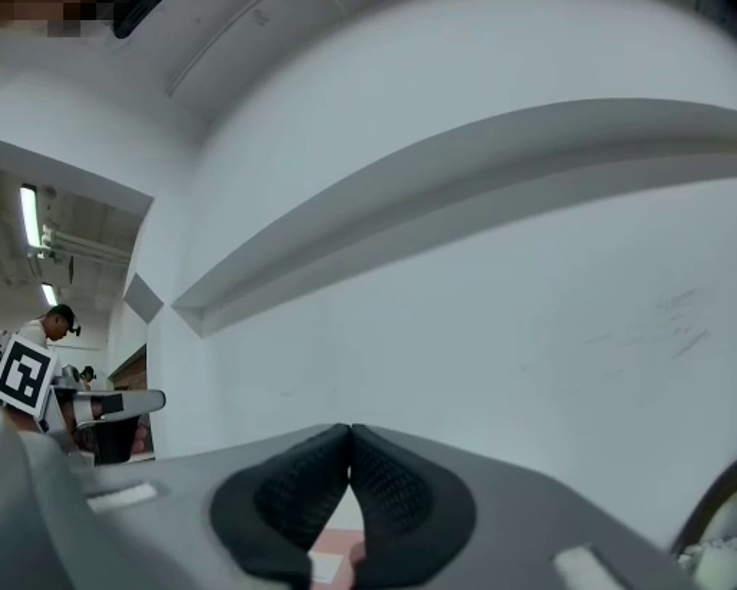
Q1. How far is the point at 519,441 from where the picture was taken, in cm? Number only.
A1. 34

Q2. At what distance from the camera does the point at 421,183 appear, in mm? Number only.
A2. 521

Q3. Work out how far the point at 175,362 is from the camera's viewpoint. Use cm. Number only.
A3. 75

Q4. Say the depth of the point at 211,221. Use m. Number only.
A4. 0.74

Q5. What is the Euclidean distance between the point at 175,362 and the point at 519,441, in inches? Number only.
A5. 50

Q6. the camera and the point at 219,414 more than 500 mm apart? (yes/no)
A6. yes

